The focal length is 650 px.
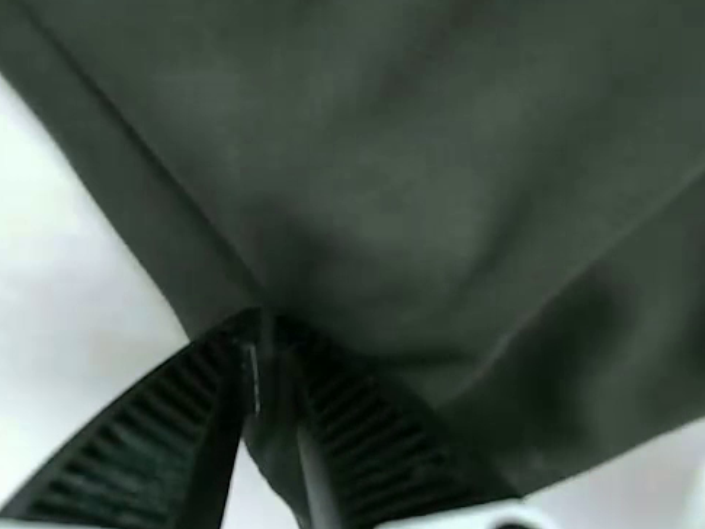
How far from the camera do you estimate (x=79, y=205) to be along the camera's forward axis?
12.4 cm

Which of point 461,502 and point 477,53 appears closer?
point 461,502

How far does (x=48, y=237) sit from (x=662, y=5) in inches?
4.71

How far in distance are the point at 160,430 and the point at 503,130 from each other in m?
0.077

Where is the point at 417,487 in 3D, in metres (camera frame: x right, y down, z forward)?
(0.008, 0.029, 0.087)

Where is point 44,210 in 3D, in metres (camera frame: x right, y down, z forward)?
(-0.060, -0.011, 0.124)

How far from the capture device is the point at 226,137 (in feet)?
0.383

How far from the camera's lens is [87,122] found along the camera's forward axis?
116mm

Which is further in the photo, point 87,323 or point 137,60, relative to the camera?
point 87,323

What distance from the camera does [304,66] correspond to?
0.371 ft

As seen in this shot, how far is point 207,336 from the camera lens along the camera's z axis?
11.9cm

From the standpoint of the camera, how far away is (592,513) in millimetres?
164

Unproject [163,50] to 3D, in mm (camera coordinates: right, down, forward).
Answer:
(-33, -37, 111)

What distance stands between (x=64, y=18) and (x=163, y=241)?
4.4 centimetres

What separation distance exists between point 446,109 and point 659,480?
0.104 metres

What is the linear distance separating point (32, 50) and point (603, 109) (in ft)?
0.333

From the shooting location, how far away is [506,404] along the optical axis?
0.144 meters

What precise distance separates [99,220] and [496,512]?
0.290 ft

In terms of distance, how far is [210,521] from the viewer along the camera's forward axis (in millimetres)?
98

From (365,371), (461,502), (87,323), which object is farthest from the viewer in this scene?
(87,323)

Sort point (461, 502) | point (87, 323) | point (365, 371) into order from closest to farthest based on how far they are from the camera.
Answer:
point (461, 502) → point (365, 371) → point (87, 323)

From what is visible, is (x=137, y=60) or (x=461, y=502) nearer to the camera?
(x=461, y=502)

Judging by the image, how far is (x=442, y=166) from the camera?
0.395 feet
